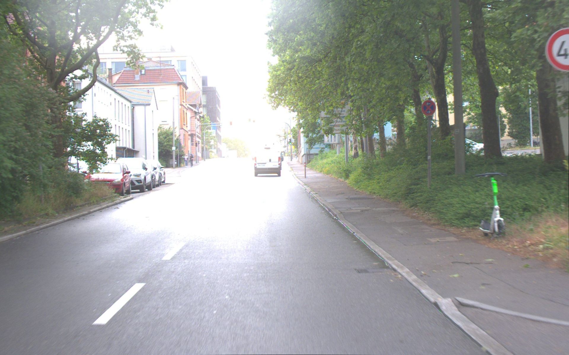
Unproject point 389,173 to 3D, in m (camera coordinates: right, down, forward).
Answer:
(4.04, -0.01, 38.40)

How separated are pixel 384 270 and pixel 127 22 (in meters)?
26.1

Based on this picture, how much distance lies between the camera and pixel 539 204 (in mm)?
19117

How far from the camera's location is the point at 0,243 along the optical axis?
58.3 feet

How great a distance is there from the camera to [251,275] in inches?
526

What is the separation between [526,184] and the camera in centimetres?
2216

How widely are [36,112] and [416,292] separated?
40.6ft

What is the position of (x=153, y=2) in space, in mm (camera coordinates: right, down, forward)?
(-4917, -6499, 38774)

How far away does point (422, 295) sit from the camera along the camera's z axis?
1125 cm

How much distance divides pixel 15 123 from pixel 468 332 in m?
11.7

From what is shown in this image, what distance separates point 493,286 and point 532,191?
355 inches

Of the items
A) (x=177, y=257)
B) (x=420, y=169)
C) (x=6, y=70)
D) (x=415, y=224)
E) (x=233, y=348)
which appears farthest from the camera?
(x=420, y=169)

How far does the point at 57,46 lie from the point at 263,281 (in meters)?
22.1

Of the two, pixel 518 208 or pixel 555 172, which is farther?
pixel 555 172

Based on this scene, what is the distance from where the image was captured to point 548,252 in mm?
14530

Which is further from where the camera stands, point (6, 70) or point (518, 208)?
point (518, 208)

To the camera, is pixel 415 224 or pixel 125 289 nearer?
pixel 125 289

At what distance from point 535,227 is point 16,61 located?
9872 millimetres

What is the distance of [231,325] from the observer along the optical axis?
933 cm

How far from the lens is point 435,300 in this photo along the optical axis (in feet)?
35.8

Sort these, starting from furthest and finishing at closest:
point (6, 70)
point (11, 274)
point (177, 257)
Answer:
point (6, 70) → point (177, 257) → point (11, 274)

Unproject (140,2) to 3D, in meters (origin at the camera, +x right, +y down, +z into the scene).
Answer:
(-5.42, -6.50, 38.71)

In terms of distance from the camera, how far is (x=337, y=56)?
127ft
